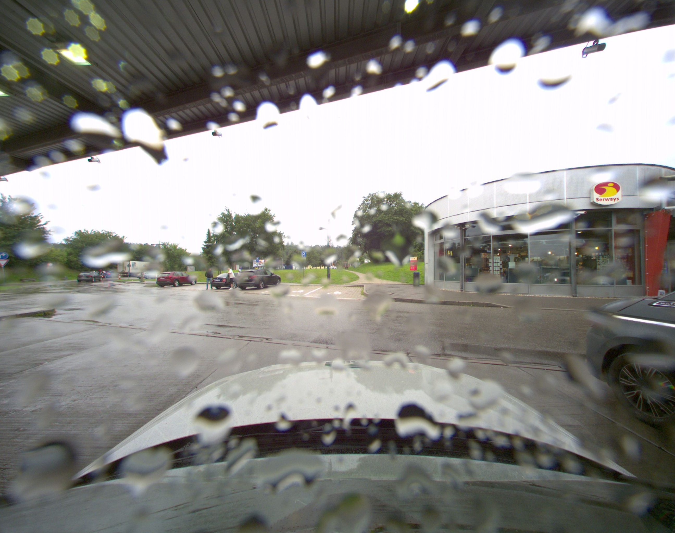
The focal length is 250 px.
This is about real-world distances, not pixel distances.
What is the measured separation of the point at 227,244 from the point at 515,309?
52.1 m

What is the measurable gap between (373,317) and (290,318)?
2504 mm

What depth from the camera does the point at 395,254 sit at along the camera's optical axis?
48742 millimetres

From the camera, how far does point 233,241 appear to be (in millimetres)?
52669

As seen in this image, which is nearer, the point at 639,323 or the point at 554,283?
the point at 639,323

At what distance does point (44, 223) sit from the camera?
41.6 meters

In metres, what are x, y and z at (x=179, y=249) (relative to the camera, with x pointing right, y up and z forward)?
(-46.56, 4.23, 72.04)

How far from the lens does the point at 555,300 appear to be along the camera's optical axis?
999cm

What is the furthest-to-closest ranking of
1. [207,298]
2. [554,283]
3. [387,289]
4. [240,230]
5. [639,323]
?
[240,230] → [207,298] → [387,289] → [554,283] → [639,323]

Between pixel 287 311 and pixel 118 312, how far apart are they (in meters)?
6.57

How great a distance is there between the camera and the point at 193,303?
1127 cm

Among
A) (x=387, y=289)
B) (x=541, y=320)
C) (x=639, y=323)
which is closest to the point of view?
(x=639, y=323)

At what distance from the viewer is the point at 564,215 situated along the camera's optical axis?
38.5 feet

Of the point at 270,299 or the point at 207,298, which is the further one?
the point at 207,298

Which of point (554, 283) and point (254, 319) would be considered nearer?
point (254, 319)

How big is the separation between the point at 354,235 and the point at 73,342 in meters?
40.1

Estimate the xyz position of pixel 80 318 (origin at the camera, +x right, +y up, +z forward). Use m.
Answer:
(-8.50, -1.71, 8.21)

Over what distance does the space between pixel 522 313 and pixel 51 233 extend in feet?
219

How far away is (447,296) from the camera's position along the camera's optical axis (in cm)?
1109

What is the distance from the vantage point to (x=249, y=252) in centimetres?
6107

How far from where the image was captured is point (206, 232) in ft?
156

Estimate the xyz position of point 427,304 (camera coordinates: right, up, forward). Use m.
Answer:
(3.38, -1.52, 9.99)

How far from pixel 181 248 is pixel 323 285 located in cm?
6855
